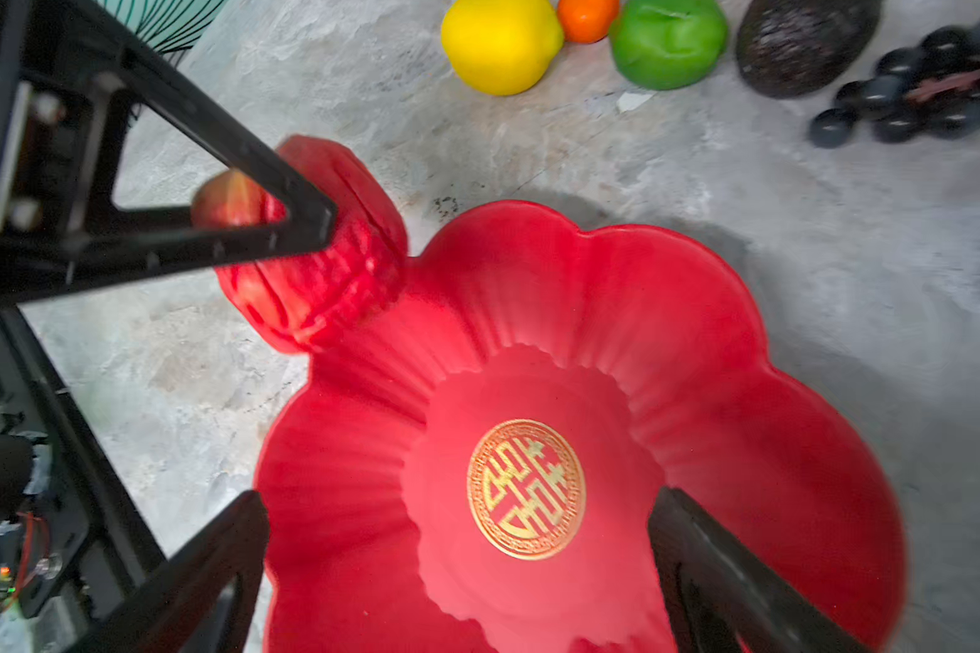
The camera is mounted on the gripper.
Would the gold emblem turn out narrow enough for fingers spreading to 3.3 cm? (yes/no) No.
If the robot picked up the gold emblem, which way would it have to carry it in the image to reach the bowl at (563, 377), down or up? up
